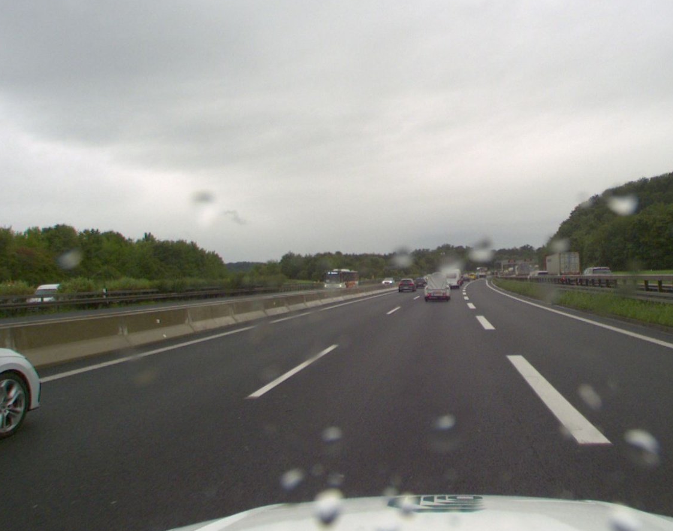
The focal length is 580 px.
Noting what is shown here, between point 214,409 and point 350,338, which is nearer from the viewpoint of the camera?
point 214,409

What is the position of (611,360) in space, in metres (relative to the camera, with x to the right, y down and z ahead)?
(4.94, 1.68, 9.69)

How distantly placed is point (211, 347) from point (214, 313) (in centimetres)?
589

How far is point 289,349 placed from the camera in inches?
523

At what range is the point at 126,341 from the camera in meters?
14.7

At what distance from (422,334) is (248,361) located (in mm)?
5804

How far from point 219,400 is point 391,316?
16.1 metres

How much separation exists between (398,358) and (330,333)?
5893 mm

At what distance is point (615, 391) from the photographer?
7.17 m

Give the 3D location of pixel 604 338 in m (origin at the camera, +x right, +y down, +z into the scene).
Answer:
(6.45, 1.73, 13.01)

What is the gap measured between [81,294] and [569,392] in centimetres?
3769

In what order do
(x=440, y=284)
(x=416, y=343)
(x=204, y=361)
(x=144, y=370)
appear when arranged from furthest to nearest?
(x=440, y=284) → (x=416, y=343) → (x=204, y=361) → (x=144, y=370)

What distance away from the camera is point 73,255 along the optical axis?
84.8 m

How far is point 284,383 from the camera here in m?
8.86

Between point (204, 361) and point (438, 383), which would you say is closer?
point (438, 383)

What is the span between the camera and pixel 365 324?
1968cm

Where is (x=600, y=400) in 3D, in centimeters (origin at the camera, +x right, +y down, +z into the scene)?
(324, 162, 663)

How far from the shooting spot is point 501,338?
45.4 ft

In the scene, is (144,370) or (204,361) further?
(204,361)

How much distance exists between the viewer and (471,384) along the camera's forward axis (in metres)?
8.04

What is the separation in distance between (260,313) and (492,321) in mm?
9767

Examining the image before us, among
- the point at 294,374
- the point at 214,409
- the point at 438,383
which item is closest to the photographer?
the point at 214,409

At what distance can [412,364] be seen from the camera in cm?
1035
